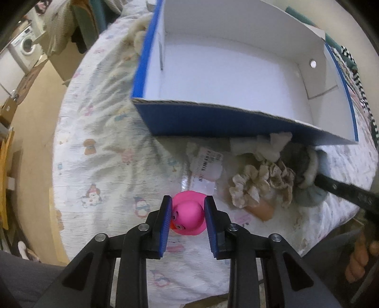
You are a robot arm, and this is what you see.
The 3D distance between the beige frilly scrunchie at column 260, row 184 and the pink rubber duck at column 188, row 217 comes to 0.100 meters.
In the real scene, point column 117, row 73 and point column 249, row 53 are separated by 0.264 meters, point to point.
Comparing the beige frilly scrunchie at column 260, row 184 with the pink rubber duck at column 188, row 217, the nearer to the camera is the pink rubber duck.
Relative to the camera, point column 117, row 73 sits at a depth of 0.214 meters.
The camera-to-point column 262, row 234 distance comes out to 0.165 meters.
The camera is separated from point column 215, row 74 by 0.210 meters.
